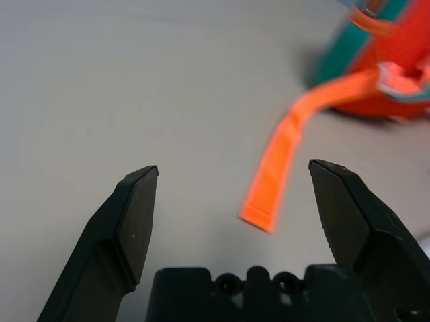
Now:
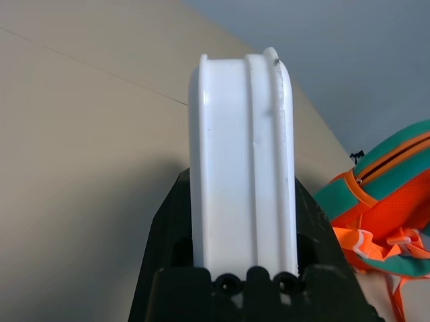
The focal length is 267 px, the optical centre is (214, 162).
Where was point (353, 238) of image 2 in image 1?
[374, 76]
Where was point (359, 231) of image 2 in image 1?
[379, 66]
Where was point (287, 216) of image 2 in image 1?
moved
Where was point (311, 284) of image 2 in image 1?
on the gripper
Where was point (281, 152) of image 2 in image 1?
moved
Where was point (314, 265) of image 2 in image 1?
on the gripper
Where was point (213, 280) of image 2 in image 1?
on the gripper
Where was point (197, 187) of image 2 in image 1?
moved
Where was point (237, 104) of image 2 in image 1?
out of view
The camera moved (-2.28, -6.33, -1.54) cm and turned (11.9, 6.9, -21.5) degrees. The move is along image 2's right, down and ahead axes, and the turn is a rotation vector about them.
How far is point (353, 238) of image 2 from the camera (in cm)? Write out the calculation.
In image 1: (374, 76)
Lens distortion: small
Corrected for the turn = (374, 76) rotated by (-11.9, -6.9, 21.5) degrees = (339, 189)
Shift in y = 189 - 238 = -49 px
Pixels from centre = 189 - 162 = 27 px
Depth = (focal length * move down - pixels from centre * move ahead) / shift = (267 * (-6.33) - 27 * (-1.54)) / (-49) = (-1690.11 - (-41.58)) / (-49) = -1648.53 / (-49) = 33.6 cm
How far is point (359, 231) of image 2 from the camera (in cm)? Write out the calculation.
In image 1: (379, 66)
Lens distortion: small
Corrected for the turn = (379, 66) rotated by (-11.9, -6.9, 21.5) degrees = (346, 182)
Shift in y = 182 - 231 = -49 px
Pixels from centre = 182 - 162 = 20 px
Depth = (focal length * move down - pixels from centre * move ahead) / shift = (267 * (-6.33) - 20 * (-1.54)) / (-49) = (-1690.11 - (-30.8)) / (-49) = -1659.31 / (-49) = 33.9 cm
